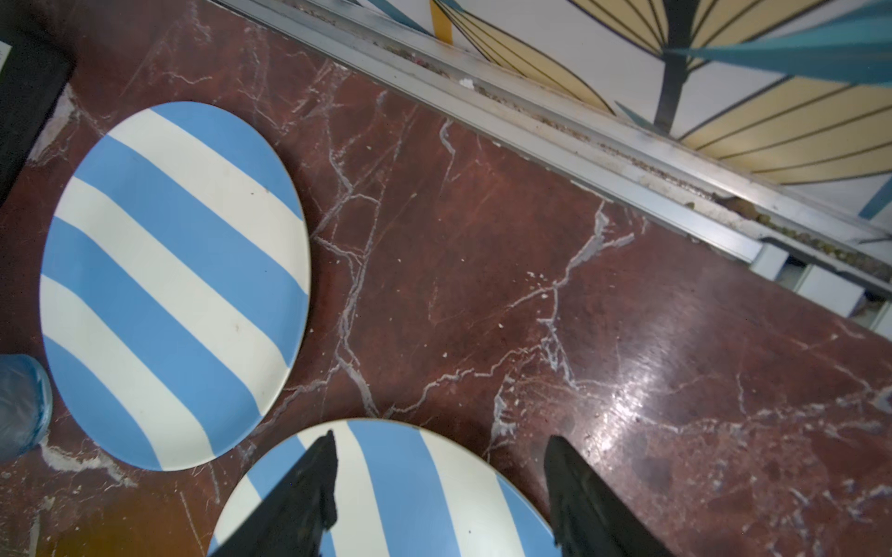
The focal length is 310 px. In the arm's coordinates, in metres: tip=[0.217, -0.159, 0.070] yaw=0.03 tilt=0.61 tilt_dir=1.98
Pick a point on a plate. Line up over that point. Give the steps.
Plate: pixel (174, 271)
Spot straight below the gripper: (465, 394)
Offset right in the picture ≈ -0.180 m
Offset up in the picture ≈ 0.060 m
Picture right, in the arm's axes = (cos(yaw), sin(yaw)) = (cos(0.03), sin(0.03)) = (1.000, 0.030)
Picture up, in the arm's axes = (-sin(yaw), cos(yaw)) = (-0.030, 1.000)
Move = offset right * picture right + offset up * picture up = -0.180 * (1.000, 0.030) + 0.060 * (-0.030, 1.000) = (-0.182, 0.055) m
Target = tip + move = (0.217, -0.159) + (-0.182, 0.055) = (0.035, -0.104) m
Length of the move = sqrt((-0.182)^2 + 0.055^2) = 0.190 m
Lined up to begin with (within 0.02 m)? 0.190 >= 0.02, so no
